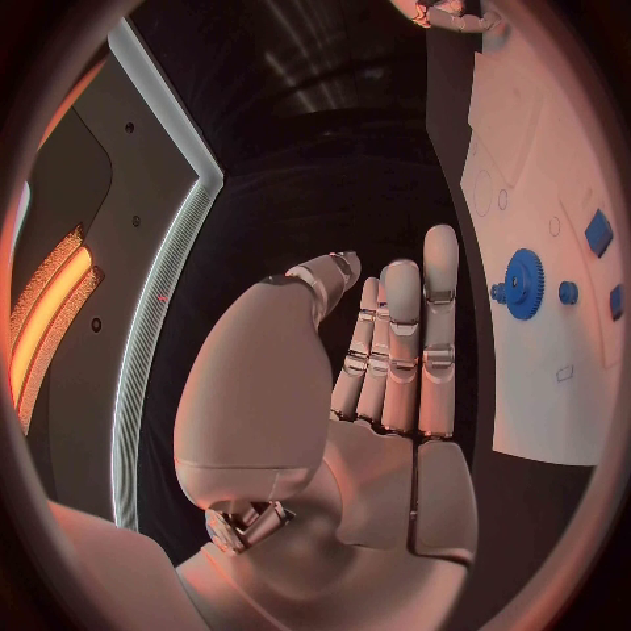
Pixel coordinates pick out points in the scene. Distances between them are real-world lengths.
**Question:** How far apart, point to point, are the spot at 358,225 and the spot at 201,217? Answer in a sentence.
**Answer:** My estimate is 136.5 centimeters.

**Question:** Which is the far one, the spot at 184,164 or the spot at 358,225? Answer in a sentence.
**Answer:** The spot at 184,164 is deeper.

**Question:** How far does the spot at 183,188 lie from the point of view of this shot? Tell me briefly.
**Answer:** 118.0 centimeters, roughly.

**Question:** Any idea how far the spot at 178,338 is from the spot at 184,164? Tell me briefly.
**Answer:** approx 127.6 centimeters

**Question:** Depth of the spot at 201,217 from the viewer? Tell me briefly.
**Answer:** Close to 130.5 centimeters.

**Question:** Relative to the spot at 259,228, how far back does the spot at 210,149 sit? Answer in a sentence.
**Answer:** It's 19.7 centimeters farther away.

